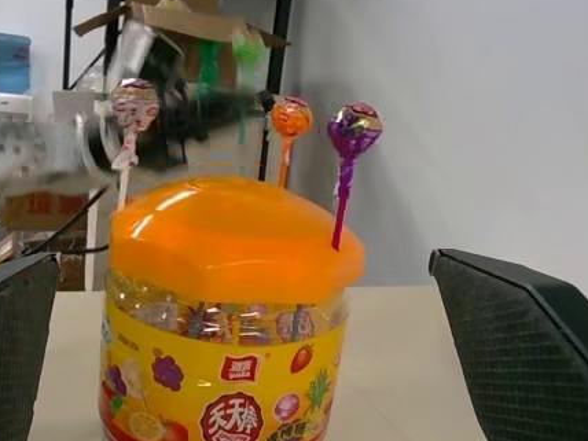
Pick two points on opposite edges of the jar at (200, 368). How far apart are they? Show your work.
True span: about 13.4 cm
Endpoints: (102, 359), (335, 381)
Span in the image = sqrt((335 - 102)^2 + (381 - 359)^2) = 234 px
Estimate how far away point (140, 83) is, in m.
0.30
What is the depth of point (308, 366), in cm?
28.8
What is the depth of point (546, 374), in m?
0.07
